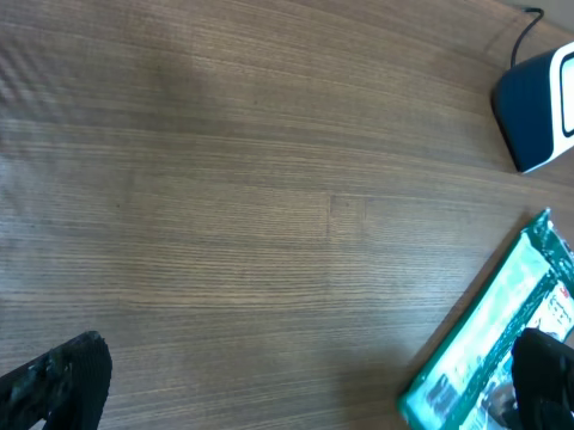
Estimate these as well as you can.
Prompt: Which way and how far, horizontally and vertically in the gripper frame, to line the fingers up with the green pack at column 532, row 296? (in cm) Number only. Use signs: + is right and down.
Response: [24.3, 19.4]

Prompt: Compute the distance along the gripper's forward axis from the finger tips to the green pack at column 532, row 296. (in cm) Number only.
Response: 27.2

